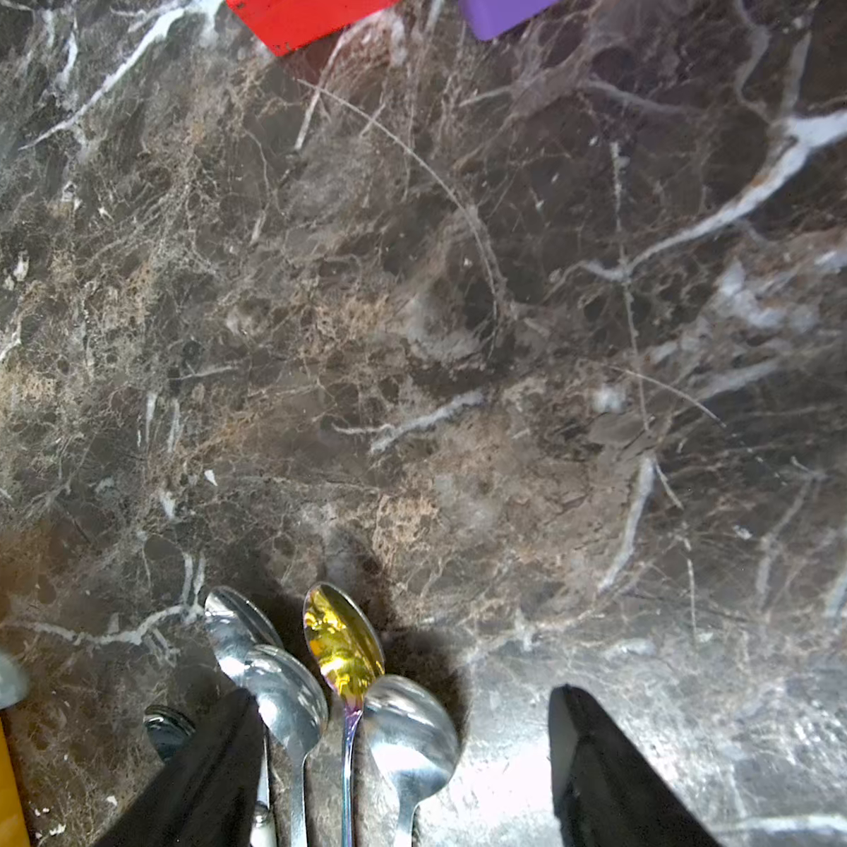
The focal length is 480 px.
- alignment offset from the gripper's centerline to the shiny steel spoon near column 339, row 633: left by 2.3 cm / down by 4.6 cm
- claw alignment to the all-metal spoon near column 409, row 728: right by 0.2 cm / down by 6.6 cm
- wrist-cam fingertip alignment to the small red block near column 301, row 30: left by 4.0 cm / up by 13.6 cm
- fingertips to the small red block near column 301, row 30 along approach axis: 16.3 cm
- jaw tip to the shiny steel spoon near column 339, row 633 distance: 7.8 cm
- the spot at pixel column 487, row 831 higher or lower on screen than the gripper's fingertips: lower
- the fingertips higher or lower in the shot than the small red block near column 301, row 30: lower
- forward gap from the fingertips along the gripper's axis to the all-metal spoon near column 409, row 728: 4.0 cm
